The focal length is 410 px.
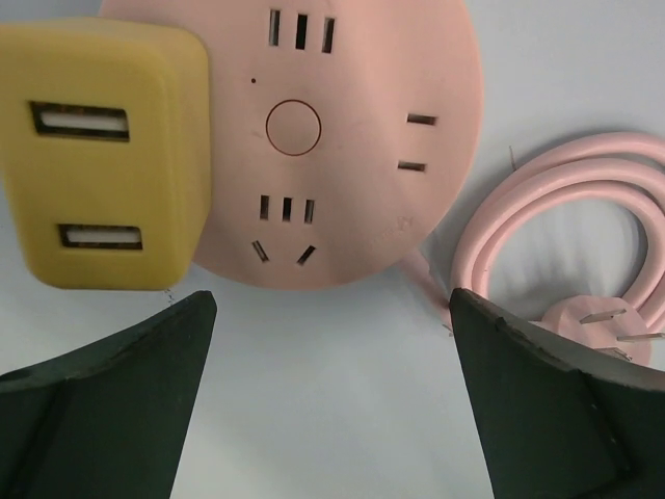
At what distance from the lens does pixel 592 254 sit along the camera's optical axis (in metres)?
0.168

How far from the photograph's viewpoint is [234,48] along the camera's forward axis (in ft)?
0.329

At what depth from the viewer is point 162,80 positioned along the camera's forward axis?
6.4 centimetres

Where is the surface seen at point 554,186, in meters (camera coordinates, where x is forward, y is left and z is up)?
(0.140, -0.076, 0.021)

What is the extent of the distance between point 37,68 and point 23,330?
15.3cm

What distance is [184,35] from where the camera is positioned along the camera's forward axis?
8.7 centimetres

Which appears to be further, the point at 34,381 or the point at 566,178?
the point at 566,178

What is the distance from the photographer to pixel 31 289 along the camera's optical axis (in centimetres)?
16.0

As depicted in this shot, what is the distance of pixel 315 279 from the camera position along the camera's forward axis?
0.436ft

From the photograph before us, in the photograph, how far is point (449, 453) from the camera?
223 mm

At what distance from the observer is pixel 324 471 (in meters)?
0.224

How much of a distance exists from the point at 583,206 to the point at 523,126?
4.4cm

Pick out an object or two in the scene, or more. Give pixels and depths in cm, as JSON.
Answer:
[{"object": "yellow plug", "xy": [103, 156], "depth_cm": 6.6}, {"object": "round pink socket", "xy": [333, 135], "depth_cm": 11.2}]

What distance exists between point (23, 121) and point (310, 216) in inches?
2.92

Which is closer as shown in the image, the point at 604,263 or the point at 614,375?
the point at 614,375

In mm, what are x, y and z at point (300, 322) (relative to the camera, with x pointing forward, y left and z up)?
(175, 15, -33)

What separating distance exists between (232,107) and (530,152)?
10.5 centimetres

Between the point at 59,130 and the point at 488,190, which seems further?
the point at 488,190
